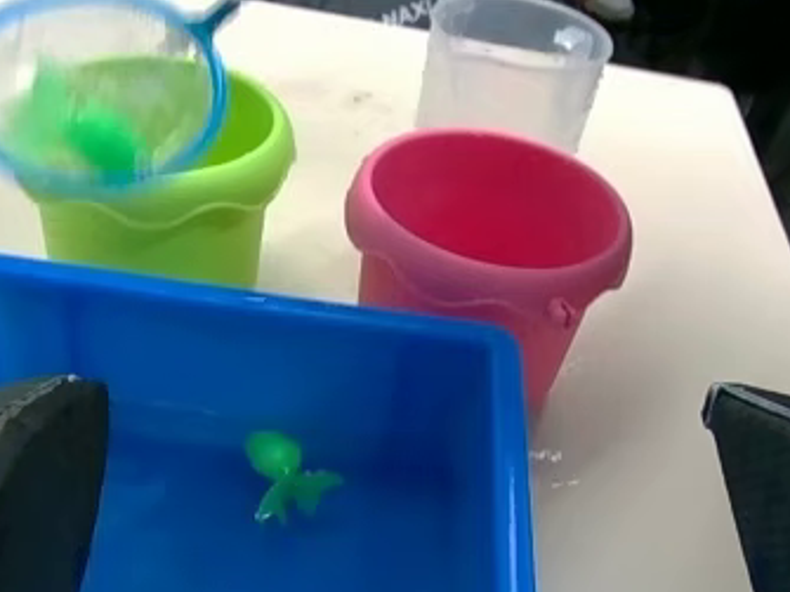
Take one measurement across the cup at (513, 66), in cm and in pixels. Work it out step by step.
Physical size: about 7.9 cm
Edge pixels: (427, 52), (597, 81)
Size in the image = sqrt((597 - 427)^2 + (81 - 52)^2) = 172 px
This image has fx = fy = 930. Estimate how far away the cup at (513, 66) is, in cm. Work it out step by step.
Depth = focal length * physical size / size in the image = 930 * 7.9 / 172 = 42.7 cm
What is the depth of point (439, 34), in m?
0.401
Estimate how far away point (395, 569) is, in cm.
30.3
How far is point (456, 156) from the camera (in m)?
0.399
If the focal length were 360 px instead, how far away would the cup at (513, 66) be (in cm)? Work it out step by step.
Depth = focal length * physical size / size in the image = 360 * 7.9 / 172 = 16.5 cm
